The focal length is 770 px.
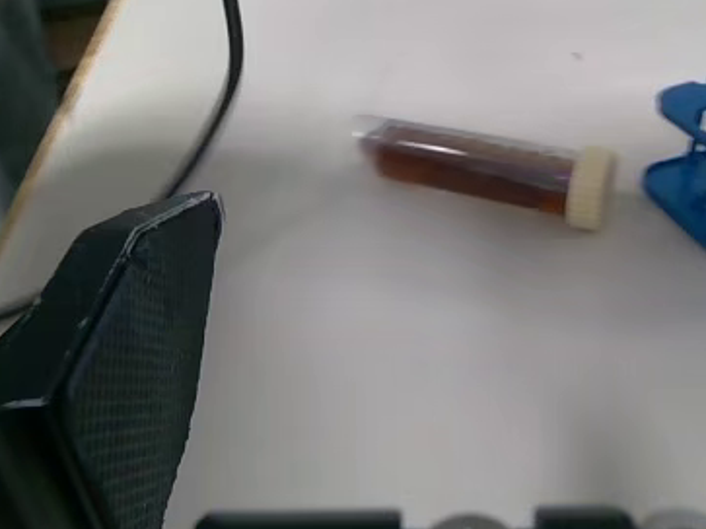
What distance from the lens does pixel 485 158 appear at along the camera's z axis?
0.276 m

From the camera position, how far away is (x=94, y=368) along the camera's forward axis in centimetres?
6.8

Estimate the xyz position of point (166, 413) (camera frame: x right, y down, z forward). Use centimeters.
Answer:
(-1.9, 1.5, 8.3)

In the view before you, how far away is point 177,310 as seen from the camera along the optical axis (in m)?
0.088

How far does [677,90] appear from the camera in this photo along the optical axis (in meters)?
0.274

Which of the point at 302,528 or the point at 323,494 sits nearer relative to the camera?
the point at 302,528

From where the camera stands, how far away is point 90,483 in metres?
0.068

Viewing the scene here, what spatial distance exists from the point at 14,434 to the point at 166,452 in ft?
0.070

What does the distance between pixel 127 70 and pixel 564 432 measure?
0.305 metres

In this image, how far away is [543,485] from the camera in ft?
0.656

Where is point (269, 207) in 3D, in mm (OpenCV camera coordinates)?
(-32, -23, 302)

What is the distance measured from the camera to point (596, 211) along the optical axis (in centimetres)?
27.0

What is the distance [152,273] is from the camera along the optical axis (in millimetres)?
82

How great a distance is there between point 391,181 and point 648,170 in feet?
0.327

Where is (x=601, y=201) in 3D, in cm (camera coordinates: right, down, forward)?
(9.0, -2.3, 27.1)

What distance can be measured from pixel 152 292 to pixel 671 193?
9.18 inches

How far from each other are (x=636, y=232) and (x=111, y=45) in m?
0.310

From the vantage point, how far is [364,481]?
206 millimetres

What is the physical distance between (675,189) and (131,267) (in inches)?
9.43
